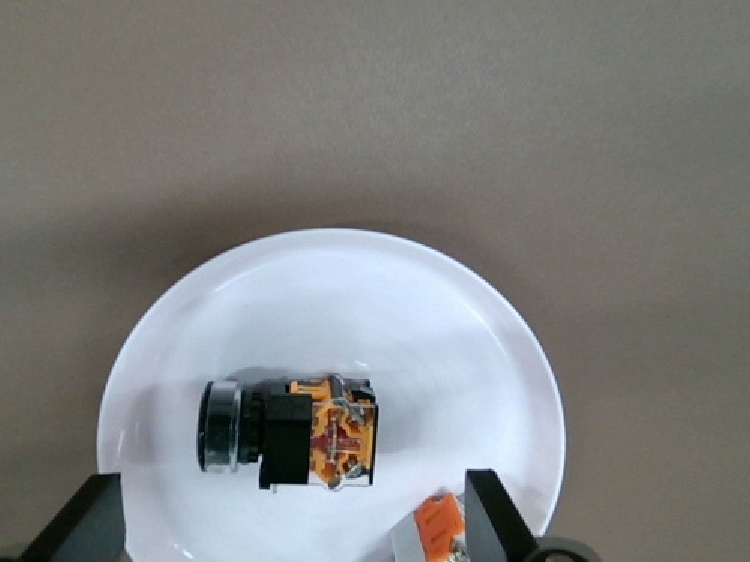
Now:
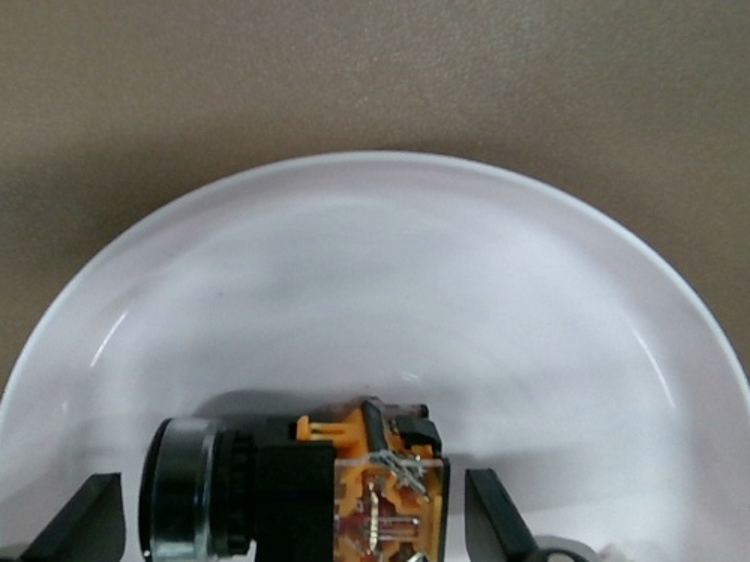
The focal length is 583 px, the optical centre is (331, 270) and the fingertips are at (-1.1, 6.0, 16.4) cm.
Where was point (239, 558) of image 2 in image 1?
[252, 463]
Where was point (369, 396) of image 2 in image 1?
[335, 372]
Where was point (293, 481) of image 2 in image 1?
[288, 415]
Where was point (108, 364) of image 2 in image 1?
[175, 346]
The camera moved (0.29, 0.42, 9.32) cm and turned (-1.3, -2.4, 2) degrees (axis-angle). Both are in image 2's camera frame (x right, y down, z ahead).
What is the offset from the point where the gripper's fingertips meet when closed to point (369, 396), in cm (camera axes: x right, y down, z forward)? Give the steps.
In image 1: (335, 372)
Lens distortion: small
Corrected for the turn = (335, 372) rotated by (1.3, 2.4, -2) degrees = (363, 358)
Shift in y = 358 - 396 = -38 px
Pixels from centre = 358 - 270 = 88 px
Depth = (focal length · move down - pixels from centre · move ahead) / shift = (583 · 0.42 - 88 · 9.32) / (-38) = (244.86 - 820.16) / (-38) = -575.3 / (-38) = 15.1 cm
Right of the camera = (x - centre x) · depth / focal length = (369 - 331) · 15.1 / 583 = 1.0 cm
Down from the camera = (y - centre y) · depth / focal length = (396 - 270) · 15.1 / 583 = 3.3 cm
Offset = (right, down, depth) - fingertips = (1.0, 3.3, 15.1) - (-1.1, 6.0, 16.4) = (2.1, -2.7, -1.3) cm
Would the fingertips close on that exact spot? no
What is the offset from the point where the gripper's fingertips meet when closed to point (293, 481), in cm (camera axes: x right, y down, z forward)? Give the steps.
In image 1: (288, 415)
Lens distortion: small
Corrected for the turn = (288, 415) rotated by (1.3, 2.4, -2) degrees = (317, 402)
Shift in y = 402 - 481 = -79 px
Pixels from centre = 402 - 270 = 132 px
Depth = (focal length · move down - pixels from centre · move ahead) / shift = (583 · 0.42 - 132 · 9.32) / (-79) = (244.86 - 1230.24) / (-79) = -985.38 / (-79) = 12.5 cm
Right of the camera = (x - centre x) · depth / focal length = (293 - 331) · 12.5 / 583 = -0.8 cm
Down from the camera = (y - centre y) · depth / focal length = (481 - 270) · 12.5 / 583 = 4.5 cm
Offset = (right, down, depth) - fingertips = (-0.8, 4.5, 12.5) - (-1.1, 6.0, 16.4) = (0.3, -1.5, -3.9) cm
Would the fingertips close on that exact spot? no
